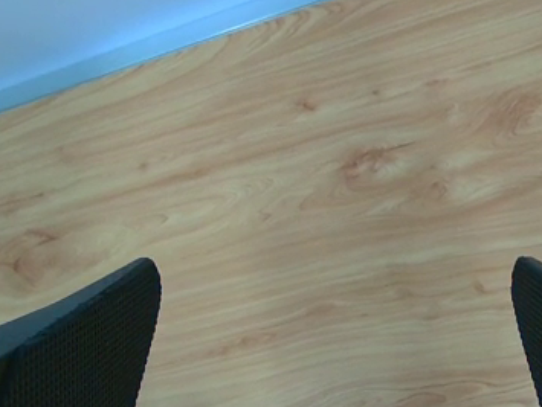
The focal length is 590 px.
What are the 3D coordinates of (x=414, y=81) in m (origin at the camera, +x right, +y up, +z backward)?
(0.111, 0.094, -0.445)

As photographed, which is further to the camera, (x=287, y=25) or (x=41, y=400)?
(x=287, y=25)

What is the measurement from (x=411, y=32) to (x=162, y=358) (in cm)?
31.9

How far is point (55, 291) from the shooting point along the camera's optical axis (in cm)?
51.7

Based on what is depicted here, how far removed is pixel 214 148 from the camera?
1.625ft

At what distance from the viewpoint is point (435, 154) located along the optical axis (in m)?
0.42

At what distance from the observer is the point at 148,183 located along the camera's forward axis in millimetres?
510

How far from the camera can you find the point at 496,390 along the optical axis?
0.37m

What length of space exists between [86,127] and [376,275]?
0.976 ft

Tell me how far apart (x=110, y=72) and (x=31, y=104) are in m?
0.09

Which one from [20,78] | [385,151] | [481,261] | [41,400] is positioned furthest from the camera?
[20,78]

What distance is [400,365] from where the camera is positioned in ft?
1.31

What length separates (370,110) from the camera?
45.3 centimetres

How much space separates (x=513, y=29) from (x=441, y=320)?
0.735ft

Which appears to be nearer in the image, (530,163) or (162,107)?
(530,163)

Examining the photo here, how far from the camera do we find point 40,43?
551 millimetres

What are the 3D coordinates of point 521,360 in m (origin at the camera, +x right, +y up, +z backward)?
(0.164, -0.103, -0.370)

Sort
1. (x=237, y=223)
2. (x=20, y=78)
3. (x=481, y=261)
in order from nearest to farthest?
(x=481, y=261) → (x=237, y=223) → (x=20, y=78)

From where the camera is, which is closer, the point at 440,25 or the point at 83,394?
the point at 83,394

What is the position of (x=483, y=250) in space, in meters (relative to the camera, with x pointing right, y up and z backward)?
(0.147, -0.033, -0.396)

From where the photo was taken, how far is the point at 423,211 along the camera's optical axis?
0.42 m

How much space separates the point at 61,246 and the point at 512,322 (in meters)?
0.37

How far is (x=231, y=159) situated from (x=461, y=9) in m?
0.22
